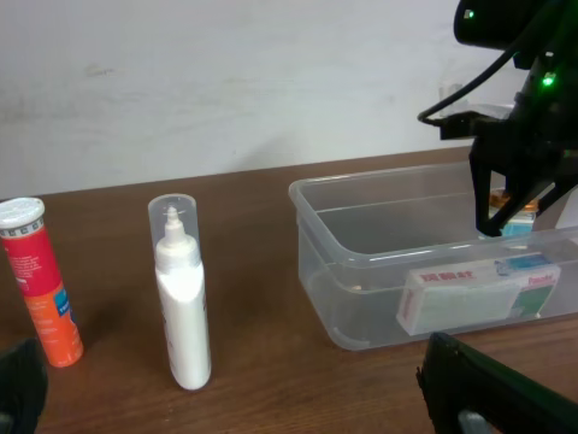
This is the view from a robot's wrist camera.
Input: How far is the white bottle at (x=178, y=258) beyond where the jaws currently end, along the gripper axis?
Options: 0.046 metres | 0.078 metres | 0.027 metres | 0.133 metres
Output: 0.133 metres
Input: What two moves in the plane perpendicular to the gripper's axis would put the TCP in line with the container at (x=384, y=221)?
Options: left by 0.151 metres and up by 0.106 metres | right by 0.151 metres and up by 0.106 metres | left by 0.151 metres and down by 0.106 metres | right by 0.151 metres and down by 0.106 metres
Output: right by 0.151 metres and down by 0.106 metres
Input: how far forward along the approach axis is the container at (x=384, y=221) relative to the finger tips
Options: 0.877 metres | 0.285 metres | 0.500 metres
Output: 0.285 metres
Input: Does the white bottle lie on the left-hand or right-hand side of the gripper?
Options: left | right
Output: left
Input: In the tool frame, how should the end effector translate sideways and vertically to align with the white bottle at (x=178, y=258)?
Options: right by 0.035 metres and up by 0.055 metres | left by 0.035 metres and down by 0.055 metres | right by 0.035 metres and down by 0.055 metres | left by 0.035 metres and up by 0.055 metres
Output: left by 0.035 metres and down by 0.055 metres
